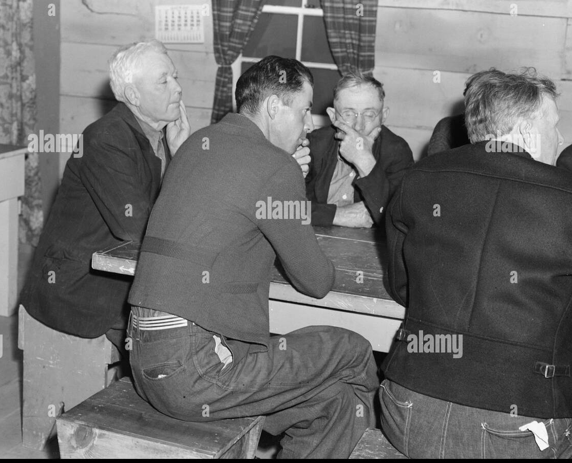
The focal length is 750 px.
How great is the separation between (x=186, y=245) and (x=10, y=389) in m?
1.73

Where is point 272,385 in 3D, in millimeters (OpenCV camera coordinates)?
(-33, 381, 1853)

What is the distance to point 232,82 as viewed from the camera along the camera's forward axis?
4483mm

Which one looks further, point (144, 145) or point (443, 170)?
point (144, 145)

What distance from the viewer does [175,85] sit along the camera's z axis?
273cm

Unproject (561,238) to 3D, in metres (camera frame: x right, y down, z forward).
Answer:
(0.57, 0.01, 1.56)

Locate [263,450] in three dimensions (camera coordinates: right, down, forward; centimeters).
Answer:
(-8, 79, 270)

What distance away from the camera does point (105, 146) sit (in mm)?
2400

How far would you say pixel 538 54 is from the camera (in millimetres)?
3968

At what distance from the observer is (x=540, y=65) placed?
398 centimetres

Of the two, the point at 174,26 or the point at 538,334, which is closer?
the point at 538,334

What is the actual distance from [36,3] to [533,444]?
421 cm

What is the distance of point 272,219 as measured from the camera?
5.86 ft

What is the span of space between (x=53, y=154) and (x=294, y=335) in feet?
11.5

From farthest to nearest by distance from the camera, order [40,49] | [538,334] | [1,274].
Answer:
[40,49], [1,274], [538,334]

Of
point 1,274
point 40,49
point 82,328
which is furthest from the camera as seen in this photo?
point 40,49

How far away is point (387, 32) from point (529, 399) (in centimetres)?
296

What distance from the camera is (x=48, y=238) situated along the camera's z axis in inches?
97.9

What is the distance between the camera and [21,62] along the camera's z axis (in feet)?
15.5

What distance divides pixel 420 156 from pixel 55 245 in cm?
243

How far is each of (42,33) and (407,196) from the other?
3736mm

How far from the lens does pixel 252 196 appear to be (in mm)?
1763
